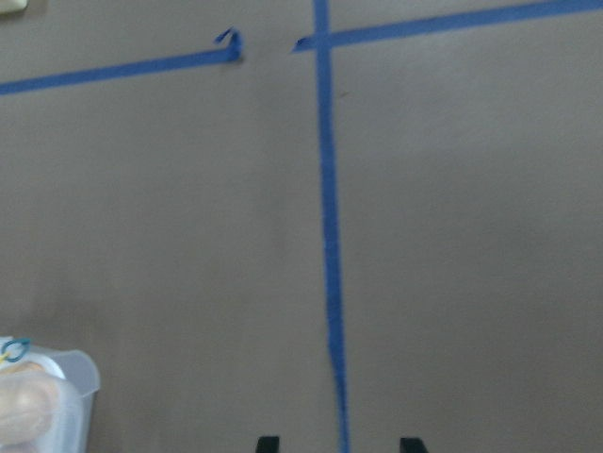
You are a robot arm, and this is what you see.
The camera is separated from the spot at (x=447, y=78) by 26.0 cm.
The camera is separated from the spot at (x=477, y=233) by 24.7 cm.
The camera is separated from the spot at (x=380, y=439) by 24.6 cm.
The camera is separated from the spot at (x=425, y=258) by 25.2 cm.
